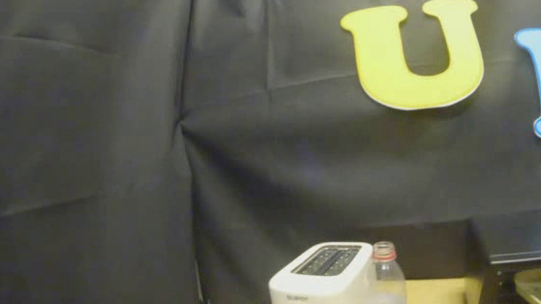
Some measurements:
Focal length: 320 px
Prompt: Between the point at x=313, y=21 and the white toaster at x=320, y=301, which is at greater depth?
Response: The point at x=313, y=21.

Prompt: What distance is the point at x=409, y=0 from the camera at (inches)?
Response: 27.8 inches.

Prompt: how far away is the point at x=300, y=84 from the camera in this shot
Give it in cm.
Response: 80.8 centimeters.

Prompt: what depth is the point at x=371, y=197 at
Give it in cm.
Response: 72.1 centimeters.

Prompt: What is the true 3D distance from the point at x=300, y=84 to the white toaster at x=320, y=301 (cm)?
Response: 60.9 centimeters.

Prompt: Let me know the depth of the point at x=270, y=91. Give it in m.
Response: 0.841 meters.

